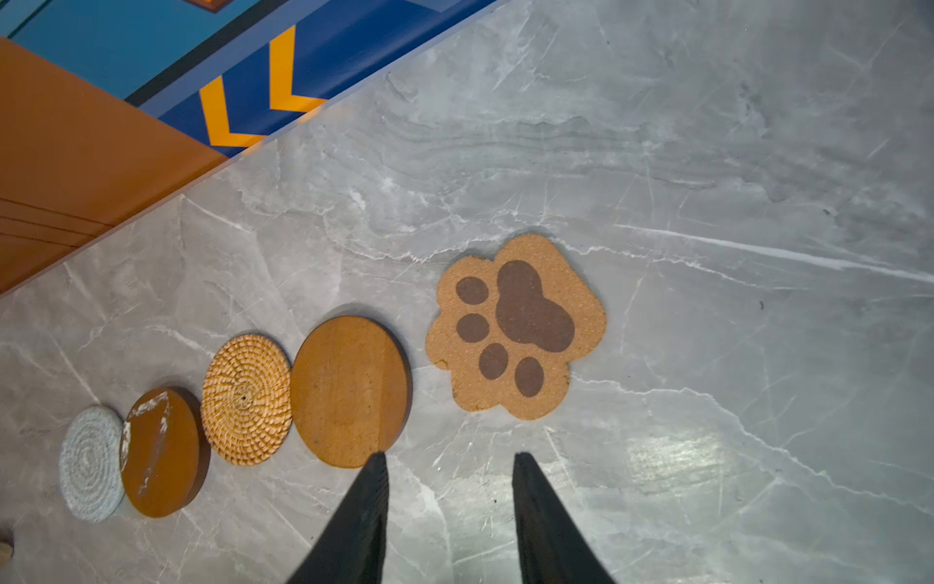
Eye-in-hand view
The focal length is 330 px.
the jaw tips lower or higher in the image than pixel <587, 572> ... higher
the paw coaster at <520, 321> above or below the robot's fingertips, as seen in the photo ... above
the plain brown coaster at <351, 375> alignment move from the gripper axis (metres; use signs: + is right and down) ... [-0.086, 0.089]
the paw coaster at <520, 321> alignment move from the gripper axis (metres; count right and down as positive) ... [0.043, 0.037]
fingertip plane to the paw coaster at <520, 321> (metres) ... 0.135
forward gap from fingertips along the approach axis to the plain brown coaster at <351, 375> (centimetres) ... 14.1
